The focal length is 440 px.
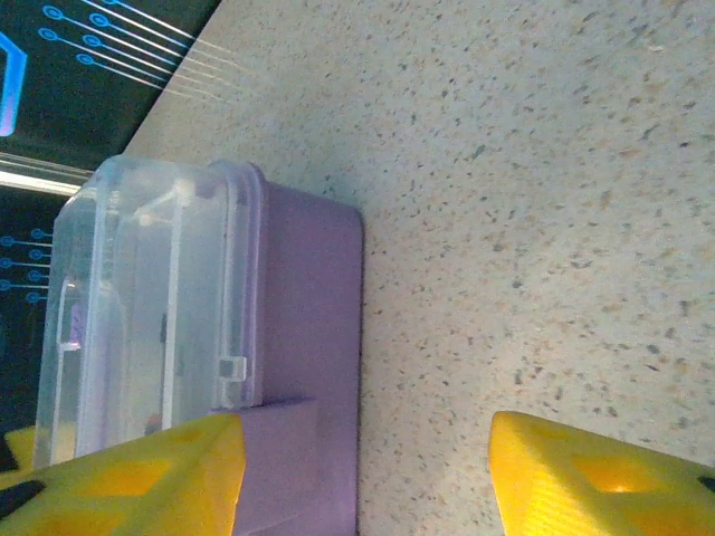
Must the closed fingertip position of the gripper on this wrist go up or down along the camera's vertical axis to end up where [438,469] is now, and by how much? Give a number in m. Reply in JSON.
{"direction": "down", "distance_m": 0.052}

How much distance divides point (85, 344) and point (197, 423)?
13.3 centimetres

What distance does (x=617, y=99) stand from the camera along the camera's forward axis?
5.86 inches

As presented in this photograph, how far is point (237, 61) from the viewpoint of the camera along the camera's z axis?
0.392m

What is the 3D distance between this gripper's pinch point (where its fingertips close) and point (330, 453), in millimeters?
130

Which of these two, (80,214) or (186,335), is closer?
(186,335)

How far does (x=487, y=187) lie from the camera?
185 mm

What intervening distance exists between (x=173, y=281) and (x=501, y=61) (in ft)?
0.543

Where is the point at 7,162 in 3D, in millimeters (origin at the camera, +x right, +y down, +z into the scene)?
(-568, -178, 699)

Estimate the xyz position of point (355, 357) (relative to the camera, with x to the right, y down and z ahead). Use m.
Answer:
(-0.002, 0.044, 0.228)

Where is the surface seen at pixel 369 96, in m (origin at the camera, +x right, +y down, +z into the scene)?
(0.006, -0.101, 0.249)

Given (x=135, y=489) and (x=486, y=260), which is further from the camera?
(x=486, y=260)

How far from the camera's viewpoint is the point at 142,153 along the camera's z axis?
0.613 meters

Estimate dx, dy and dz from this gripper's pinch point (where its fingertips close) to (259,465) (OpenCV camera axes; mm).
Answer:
(-39, 39, 72)

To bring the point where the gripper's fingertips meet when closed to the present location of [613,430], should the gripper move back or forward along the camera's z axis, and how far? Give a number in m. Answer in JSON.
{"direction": "forward", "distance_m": 0.048}

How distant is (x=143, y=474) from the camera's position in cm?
7.1

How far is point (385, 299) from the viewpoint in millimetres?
225

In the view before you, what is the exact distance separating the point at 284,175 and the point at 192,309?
0.521 ft

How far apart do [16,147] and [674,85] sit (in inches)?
33.75

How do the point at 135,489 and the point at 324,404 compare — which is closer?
the point at 135,489

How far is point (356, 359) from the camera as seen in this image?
8.99 inches

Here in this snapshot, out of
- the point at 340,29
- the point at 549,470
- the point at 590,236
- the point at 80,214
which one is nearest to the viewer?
the point at 549,470

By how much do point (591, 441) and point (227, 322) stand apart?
0.143m

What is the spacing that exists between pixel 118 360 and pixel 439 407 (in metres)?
0.141

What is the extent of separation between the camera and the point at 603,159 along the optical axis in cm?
15.1

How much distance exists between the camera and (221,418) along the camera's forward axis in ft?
0.279

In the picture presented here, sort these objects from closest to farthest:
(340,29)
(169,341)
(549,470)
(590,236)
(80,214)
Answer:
(549,470) → (590,236) → (169,341) → (80,214) → (340,29)
